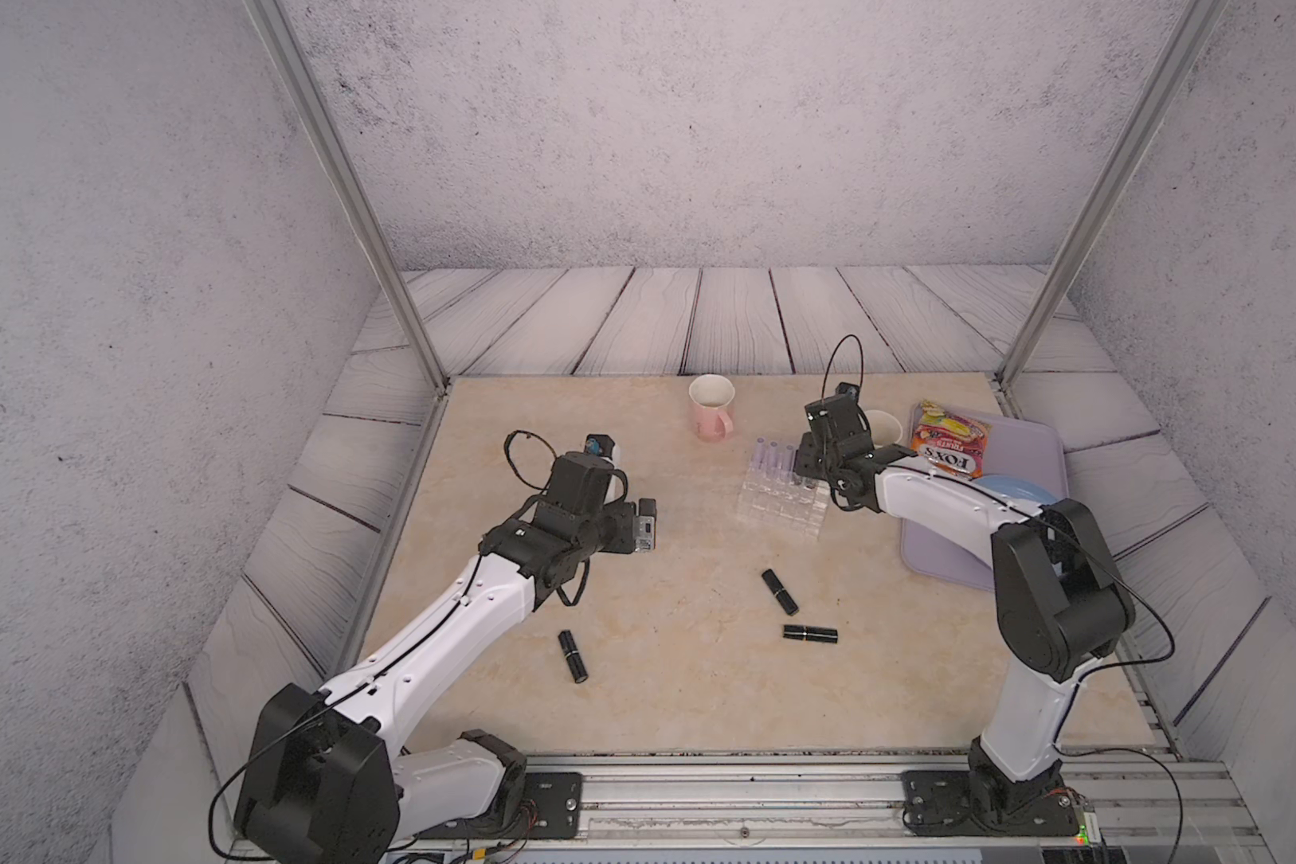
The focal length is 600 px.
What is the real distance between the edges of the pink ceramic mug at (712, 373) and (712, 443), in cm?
12.8
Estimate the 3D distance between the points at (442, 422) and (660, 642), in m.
0.61
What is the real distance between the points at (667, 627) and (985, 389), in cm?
80.4
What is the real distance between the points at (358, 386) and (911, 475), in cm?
86.6
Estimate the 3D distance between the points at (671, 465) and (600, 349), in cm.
29.6
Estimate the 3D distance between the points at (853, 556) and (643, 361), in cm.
56.7
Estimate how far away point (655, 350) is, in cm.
122.0
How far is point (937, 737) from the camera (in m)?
0.81
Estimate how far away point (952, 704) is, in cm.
82.7
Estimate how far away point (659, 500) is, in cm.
105.1
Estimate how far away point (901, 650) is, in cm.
88.3
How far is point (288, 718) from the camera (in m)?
0.41
